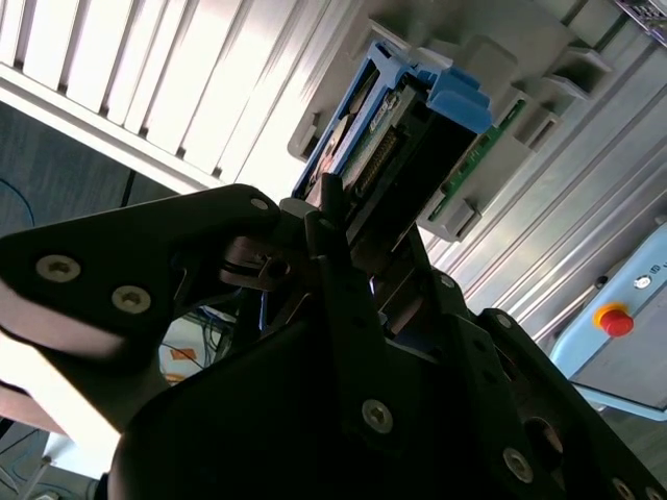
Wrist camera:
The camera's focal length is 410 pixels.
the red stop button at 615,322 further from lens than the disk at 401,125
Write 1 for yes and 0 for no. 1
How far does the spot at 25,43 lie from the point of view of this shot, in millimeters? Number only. 365
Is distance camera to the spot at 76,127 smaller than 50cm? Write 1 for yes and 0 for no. 1
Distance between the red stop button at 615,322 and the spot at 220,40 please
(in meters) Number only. 0.483
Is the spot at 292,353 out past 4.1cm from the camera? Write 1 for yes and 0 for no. 1
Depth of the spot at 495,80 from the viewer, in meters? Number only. 0.236
